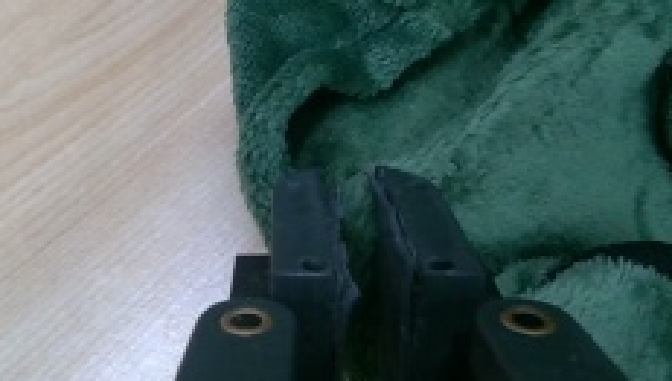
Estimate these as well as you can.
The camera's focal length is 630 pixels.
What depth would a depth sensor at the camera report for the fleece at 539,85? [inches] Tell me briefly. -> Close to 4.2 inches.
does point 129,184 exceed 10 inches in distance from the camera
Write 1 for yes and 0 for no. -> 0
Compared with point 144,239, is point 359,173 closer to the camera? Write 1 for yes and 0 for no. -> 1
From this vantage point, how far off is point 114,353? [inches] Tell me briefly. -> Depth: 6.7 inches.
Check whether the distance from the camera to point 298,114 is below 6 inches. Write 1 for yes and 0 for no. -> 1
